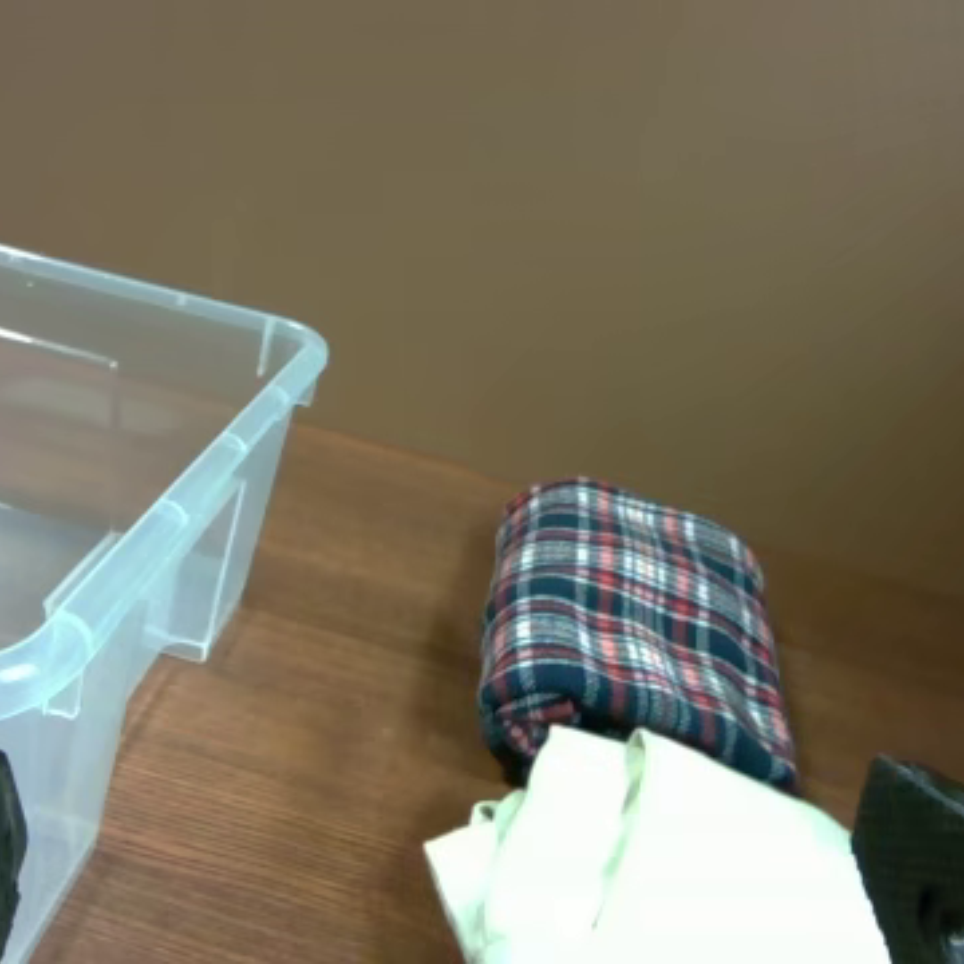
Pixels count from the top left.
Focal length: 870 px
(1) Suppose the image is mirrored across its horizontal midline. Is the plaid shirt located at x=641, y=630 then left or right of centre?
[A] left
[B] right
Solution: B
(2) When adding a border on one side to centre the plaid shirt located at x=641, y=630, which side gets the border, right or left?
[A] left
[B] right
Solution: B
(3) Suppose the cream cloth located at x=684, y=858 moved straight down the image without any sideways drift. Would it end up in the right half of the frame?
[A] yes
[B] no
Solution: A
